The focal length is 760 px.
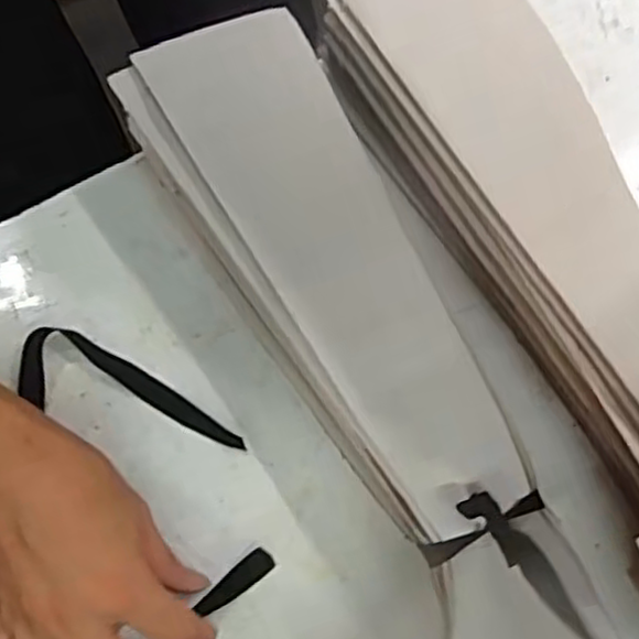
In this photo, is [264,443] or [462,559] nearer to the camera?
[462,559]

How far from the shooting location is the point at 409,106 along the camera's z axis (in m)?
0.46

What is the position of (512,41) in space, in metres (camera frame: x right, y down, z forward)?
(0.114, -0.158, 0.460)

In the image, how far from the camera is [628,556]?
0.41 m

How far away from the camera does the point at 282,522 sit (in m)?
0.43

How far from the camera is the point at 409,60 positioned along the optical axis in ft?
1.50

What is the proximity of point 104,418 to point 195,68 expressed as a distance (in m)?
0.21

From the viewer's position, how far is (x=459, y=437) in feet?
1.22

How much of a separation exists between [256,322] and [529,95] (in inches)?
8.11

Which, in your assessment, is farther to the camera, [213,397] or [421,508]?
[213,397]

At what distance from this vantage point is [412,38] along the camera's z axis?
1.515ft

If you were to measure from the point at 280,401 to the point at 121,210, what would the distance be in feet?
0.54

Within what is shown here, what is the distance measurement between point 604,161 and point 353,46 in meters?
0.17

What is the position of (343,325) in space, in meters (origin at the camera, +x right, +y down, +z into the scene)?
(0.014, 0.005, 0.403)

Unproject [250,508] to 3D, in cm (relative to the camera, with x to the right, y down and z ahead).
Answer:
(-3.9, 11.1, 44.1)

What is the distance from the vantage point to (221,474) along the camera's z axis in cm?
45.0

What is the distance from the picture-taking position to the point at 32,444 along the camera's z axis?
0.36 meters

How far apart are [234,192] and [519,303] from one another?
0.562 ft

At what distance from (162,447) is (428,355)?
0.17m

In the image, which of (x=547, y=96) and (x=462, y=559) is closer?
(x=462, y=559)

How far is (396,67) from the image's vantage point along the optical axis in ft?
1.50
